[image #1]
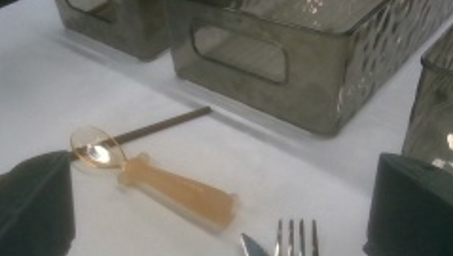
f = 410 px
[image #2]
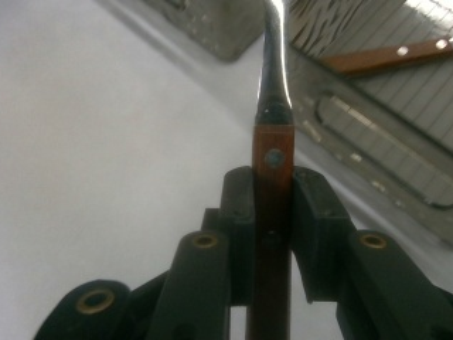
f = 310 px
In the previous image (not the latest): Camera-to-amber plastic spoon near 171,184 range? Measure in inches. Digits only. 9.8
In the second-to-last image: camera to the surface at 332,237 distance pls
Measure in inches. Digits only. 8.8
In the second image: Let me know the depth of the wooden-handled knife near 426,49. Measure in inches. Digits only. 7.9
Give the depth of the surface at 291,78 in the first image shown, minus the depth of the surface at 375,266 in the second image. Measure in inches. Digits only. 8.3
